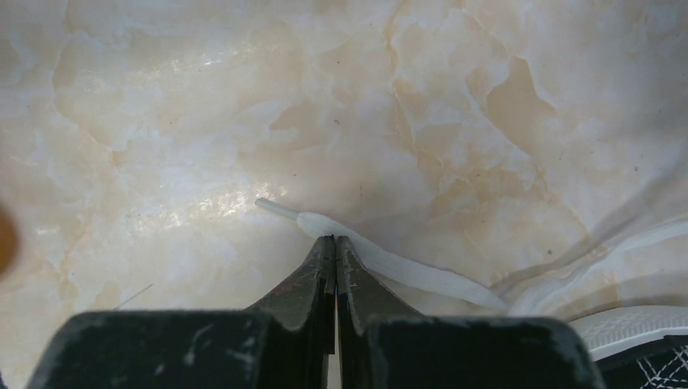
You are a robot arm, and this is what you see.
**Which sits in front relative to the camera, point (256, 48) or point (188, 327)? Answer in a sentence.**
Between point (188, 327) and point (256, 48), the nearer to the camera turns out to be point (188, 327).

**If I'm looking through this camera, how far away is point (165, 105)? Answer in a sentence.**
In camera coordinates, point (165, 105) has a depth of 6 inches.

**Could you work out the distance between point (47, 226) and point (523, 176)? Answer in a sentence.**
Point (47, 226) and point (523, 176) are 8 inches apart.

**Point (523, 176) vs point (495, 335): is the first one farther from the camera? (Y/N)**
Y

